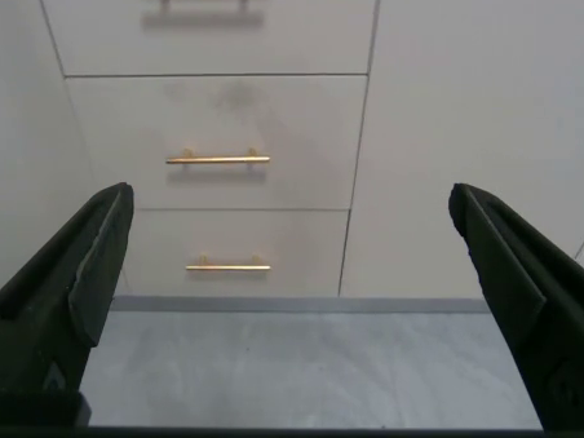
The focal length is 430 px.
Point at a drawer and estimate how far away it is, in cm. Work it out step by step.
Pixel: (295, 29)
Opposite edges: (51, 23), (371, 23)
Size in the image = 371 - 51 = 320 px
Real size ≈ 38.0 cm
Distance from the camera = focal length * real size / size in the image = 430 * 38.0 / 320 = 51.1 cm
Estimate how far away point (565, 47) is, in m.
0.51
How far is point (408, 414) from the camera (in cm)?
71.7
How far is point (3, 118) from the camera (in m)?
0.58
